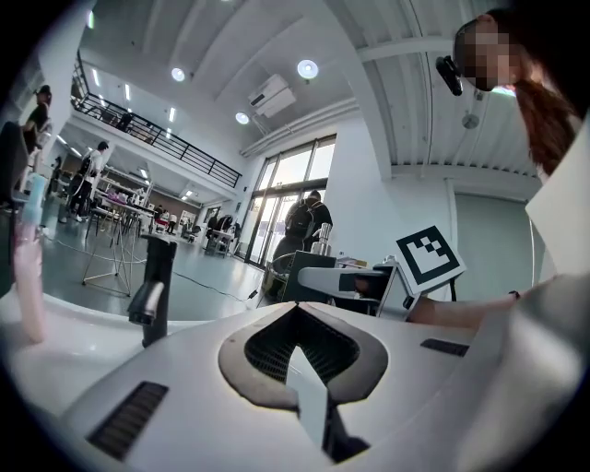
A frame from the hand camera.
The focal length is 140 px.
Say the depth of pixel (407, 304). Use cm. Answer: It's 10.1 cm away.
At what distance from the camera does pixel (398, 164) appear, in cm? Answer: I'd estimate 199.6 cm.
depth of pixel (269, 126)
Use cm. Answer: The camera is 473.3 cm from pixel (269, 126).
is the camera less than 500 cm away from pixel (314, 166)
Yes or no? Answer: yes
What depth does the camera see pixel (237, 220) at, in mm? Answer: Its depth is about 4968 mm.
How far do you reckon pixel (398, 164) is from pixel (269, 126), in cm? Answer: About 501.8 cm apart.
